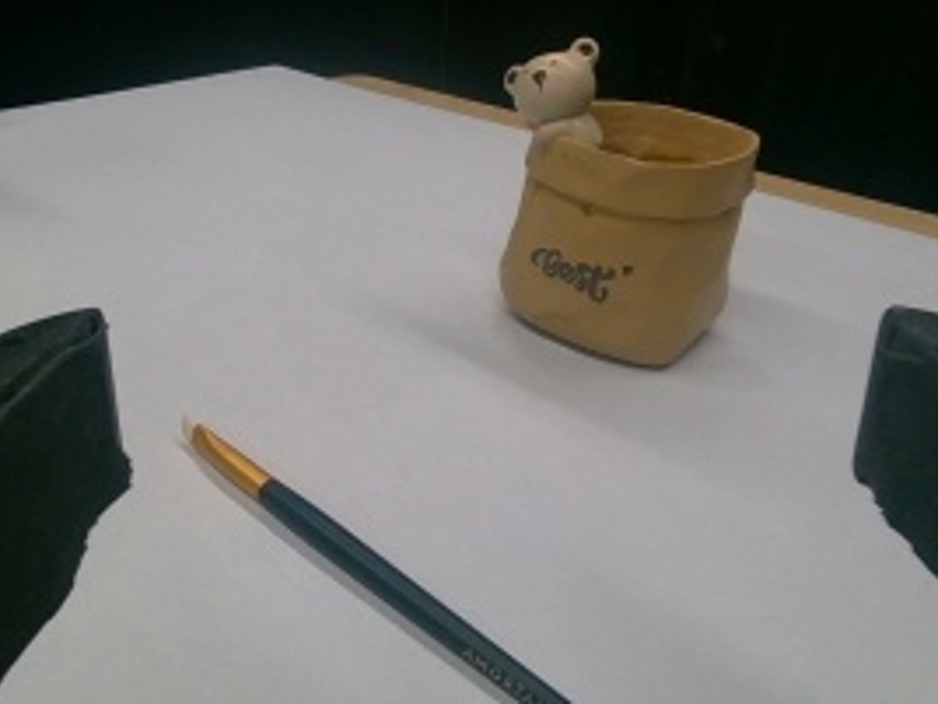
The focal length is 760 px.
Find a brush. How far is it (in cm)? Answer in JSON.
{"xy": [376, 569], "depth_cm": 18.2}
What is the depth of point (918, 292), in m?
0.328
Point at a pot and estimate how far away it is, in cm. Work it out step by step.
Position in the image: (631, 232)
Endpoints: (526, 181), (736, 233)
Span in the image = √((736 - 526)² + (233 - 181)²) = 216 px
Real span ≈ 7.4 cm
Depth = focal length × real span / span in the image = 760 × 7.4 / 216 = 26.0 cm
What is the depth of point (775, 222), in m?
0.398
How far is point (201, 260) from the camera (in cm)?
35.0
